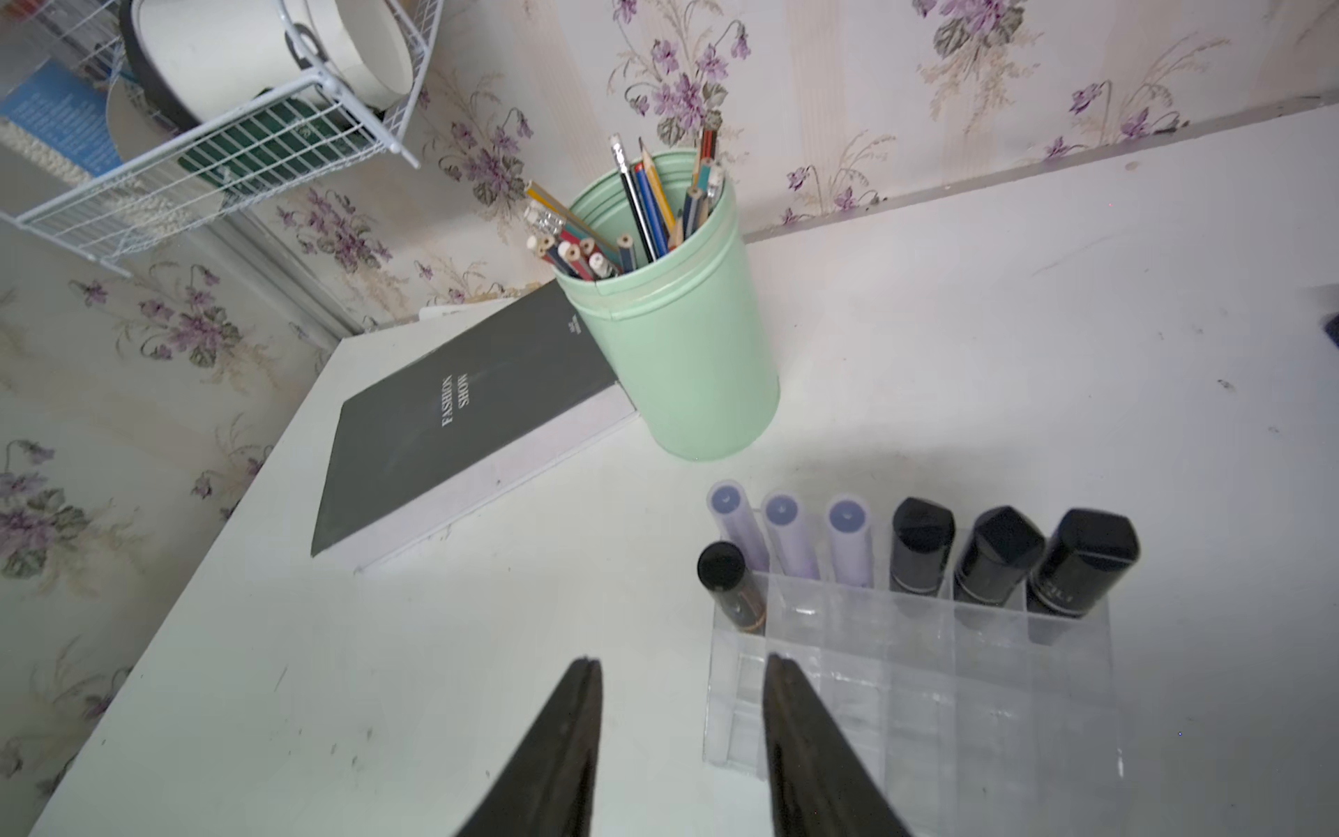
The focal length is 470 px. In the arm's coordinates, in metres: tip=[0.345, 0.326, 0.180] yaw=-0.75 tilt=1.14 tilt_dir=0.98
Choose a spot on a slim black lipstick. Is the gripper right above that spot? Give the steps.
Slim black lipstick: at (727, 580)
Spot straight below the gripper: (794, 749)
Error right in the picture ≈ -0.006 m
Error up in the picture ≈ 0.046 m
Picture right, in the arm's axes = (cos(yaw), sin(yaw)) = (cos(-0.75), sin(-0.75)) = (0.732, -0.682)
Picture up, in the arm's axes = (-sin(yaw), cos(yaw)) = (0.682, 0.732)
Move = error right · picture right + error up · picture up = -0.006 · (0.732, -0.682) + 0.046 · (0.682, 0.732) = (0.027, 0.038) m
Target = tip + move = (0.345, 0.326) + (0.027, 0.038) = (0.372, 0.364) m
Distance to move = √(0.027² + 0.038²) = 0.047 m
Lined up (within 0.02 m)? 0.047 ≥ 0.02, so no
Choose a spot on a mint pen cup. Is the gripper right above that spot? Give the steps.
Mint pen cup: at (688, 364)
Spot straight below the gripper: (794, 749)
Error right in the picture ≈ -0.023 m
Error up in the picture ≈ 0.162 m
Picture right, in the arm's axes = (cos(yaw), sin(yaw)) = (cos(-0.75), sin(-0.75)) = (0.732, -0.682)
Picture up, in the arm's axes = (-sin(yaw), cos(yaw)) = (0.682, 0.732)
Move = error right · picture right + error up · picture up = -0.023 · (0.732, -0.682) + 0.162 · (0.682, 0.732) = (0.094, 0.134) m
Target = tip + move = (0.345, 0.326) + (0.094, 0.134) = (0.439, 0.460) m
Distance to move = √(0.094² + 0.134²) = 0.164 m
Lined up (within 0.02 m)? 0.164 ≥ 0.02, so no
